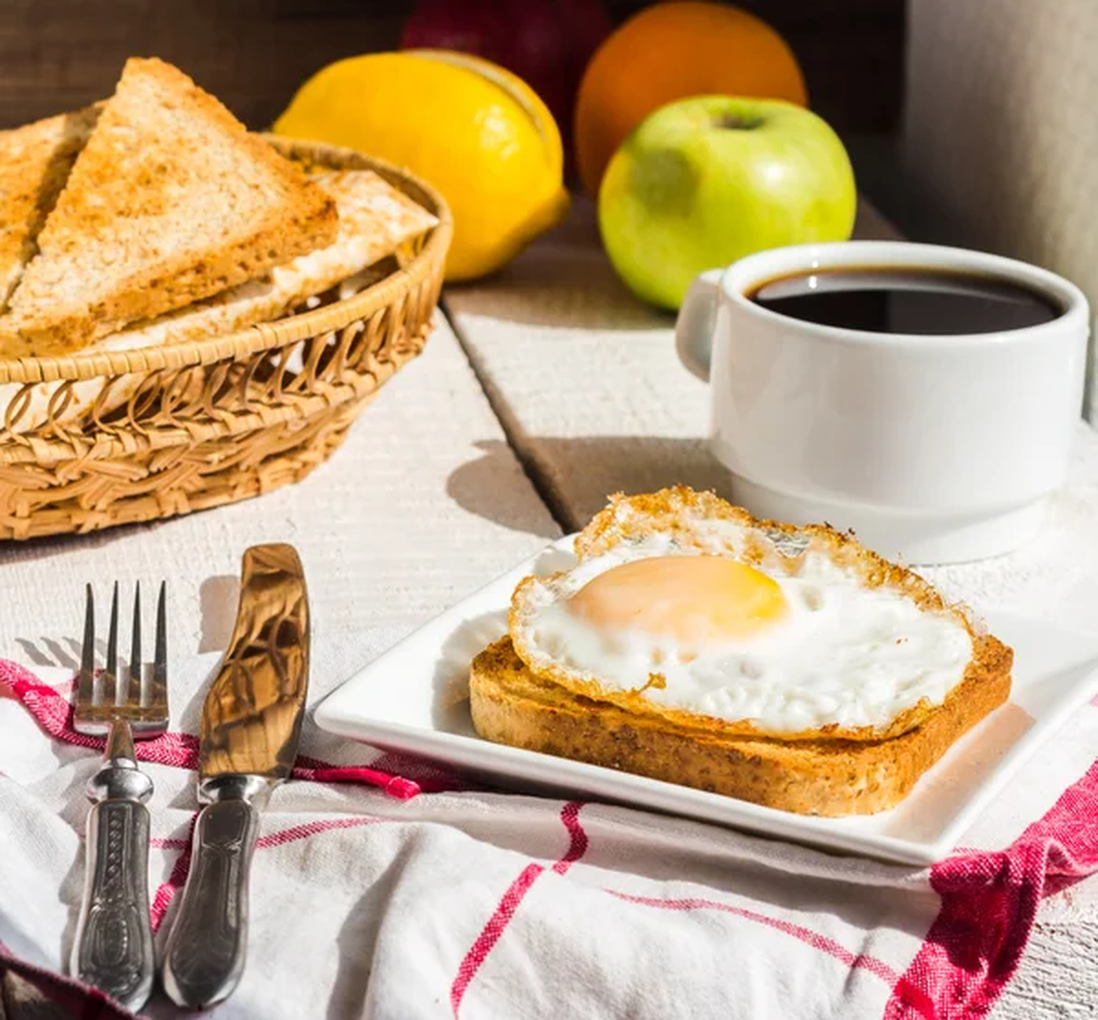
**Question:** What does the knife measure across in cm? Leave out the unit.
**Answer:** 2.0

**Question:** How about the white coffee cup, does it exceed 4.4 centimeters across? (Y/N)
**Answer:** Y

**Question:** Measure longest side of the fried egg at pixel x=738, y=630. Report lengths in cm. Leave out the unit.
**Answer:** 10.3

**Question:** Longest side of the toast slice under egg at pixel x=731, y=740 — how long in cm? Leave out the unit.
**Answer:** 11.7

